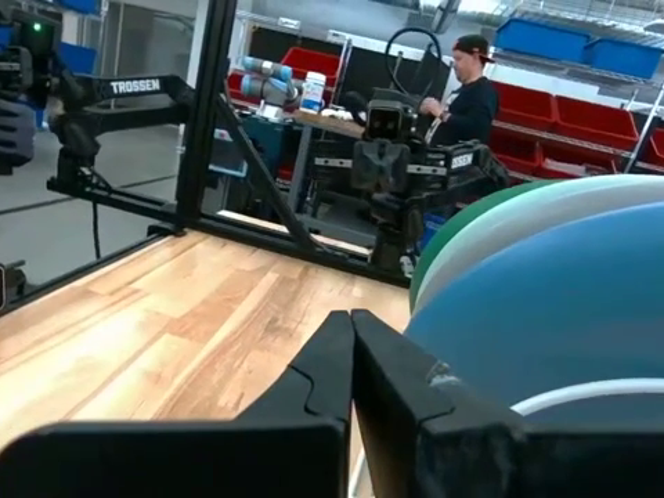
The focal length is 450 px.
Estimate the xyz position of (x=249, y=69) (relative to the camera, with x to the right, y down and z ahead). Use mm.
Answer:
(-463, -1004, 2482)

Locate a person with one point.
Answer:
(468, 97)

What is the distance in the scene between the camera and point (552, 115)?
3.21 metres

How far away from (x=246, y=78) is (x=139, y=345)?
91.80 inches

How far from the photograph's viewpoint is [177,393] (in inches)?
14.47

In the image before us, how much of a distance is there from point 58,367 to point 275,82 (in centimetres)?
233.5

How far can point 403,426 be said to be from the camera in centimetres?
6.4

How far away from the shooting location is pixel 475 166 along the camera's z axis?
0.80m

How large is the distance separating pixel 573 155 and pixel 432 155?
3.13 metres

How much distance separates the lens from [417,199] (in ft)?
2.36

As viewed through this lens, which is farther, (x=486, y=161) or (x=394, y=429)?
(x=486, y=161)

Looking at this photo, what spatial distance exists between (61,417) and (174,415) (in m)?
0.08

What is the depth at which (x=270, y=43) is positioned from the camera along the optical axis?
148.35 inches

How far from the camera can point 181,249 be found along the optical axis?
0.66 metres

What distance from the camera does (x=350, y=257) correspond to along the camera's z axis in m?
0.78

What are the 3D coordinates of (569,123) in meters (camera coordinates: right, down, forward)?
(1.673, -0.887, 3.265)

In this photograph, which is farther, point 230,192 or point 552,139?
point 552,139

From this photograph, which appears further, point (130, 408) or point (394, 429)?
point (130, 408)
